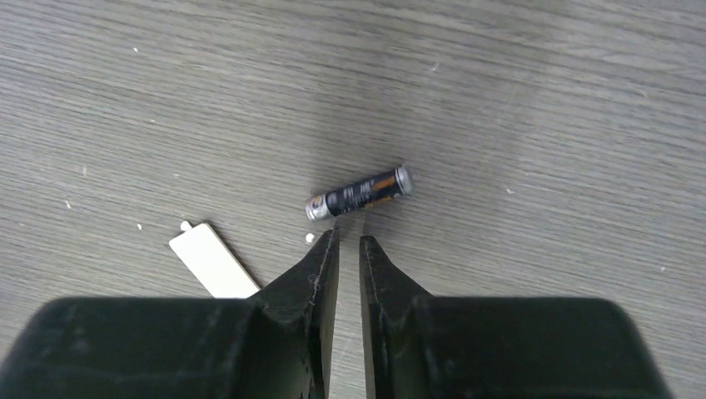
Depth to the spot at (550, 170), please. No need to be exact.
13 cm

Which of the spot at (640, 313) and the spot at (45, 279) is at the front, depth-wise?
the spot at (640, 313)

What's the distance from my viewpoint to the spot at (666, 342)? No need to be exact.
16 cm

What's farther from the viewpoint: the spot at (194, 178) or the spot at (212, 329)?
the spot at (194, 178)

